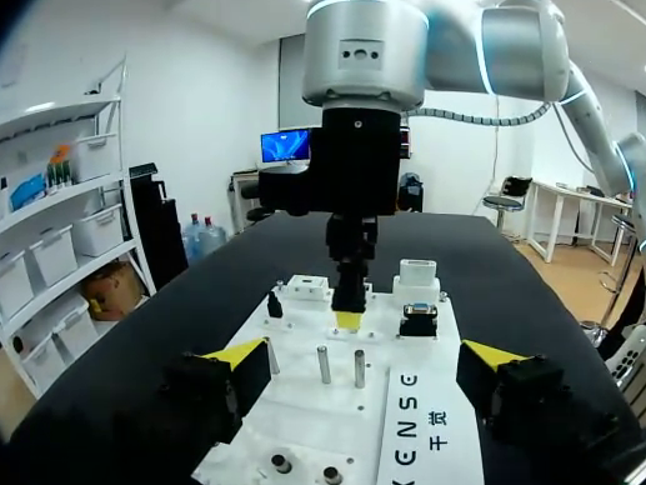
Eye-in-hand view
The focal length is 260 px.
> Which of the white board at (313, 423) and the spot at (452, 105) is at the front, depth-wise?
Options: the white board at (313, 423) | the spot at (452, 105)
the white board at (313, 423)
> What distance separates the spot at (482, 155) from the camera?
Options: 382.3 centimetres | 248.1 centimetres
248.1 centimetres
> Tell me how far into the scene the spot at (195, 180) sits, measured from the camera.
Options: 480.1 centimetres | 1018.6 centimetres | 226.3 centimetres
226.3 centimetres
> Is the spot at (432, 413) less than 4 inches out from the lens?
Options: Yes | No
No
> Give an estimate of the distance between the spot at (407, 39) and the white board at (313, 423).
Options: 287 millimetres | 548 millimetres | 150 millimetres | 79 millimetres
287 millimetres
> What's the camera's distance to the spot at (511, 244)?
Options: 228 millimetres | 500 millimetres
500 millimetres
